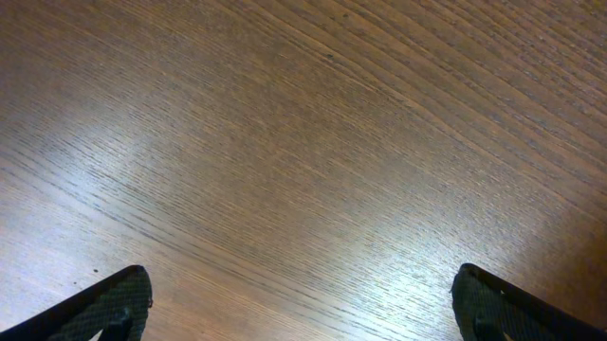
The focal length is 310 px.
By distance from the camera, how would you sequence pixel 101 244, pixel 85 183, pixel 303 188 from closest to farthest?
1. pixel 303 188
2. pixel 85 183
3. pixel 101 244

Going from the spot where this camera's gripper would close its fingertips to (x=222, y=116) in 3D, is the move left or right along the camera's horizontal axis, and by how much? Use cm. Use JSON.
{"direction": "left", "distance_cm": 4.8}

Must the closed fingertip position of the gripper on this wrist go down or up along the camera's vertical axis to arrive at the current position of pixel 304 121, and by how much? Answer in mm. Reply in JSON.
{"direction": "up", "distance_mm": 62}

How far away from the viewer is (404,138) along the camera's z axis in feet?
0.558

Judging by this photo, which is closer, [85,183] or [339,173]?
[339,173]

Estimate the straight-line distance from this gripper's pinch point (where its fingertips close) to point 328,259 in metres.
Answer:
0.119

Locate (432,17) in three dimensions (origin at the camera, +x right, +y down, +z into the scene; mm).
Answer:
(60, -73, 145)

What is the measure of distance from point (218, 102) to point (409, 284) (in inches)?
6.75

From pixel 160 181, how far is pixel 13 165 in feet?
0.361

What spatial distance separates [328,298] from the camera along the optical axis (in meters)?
0.225

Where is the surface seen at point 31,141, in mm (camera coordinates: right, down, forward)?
(-183, -20, 204)

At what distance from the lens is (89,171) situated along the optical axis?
0.207 metres

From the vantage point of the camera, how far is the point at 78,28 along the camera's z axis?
0.555ft

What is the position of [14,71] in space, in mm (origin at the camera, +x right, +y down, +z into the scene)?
(-176, -61, 185)

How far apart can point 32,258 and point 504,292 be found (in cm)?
32.7

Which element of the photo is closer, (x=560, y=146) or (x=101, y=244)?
(x=560, y=146)

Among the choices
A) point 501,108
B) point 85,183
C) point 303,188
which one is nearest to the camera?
point 501,108

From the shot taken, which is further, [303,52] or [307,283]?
[307,283]

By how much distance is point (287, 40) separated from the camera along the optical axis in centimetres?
15.7

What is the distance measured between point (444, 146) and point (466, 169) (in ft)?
0.062

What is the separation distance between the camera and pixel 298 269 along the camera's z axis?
21.7cm

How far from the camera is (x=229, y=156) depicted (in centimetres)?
18.8

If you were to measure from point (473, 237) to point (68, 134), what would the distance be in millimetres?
266

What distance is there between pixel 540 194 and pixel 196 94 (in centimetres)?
20.3

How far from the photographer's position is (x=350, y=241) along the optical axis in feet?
0.662

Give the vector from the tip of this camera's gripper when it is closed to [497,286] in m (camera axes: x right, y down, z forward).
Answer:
(0.049, -0.005, -0.019)

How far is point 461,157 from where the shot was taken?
0.557ft
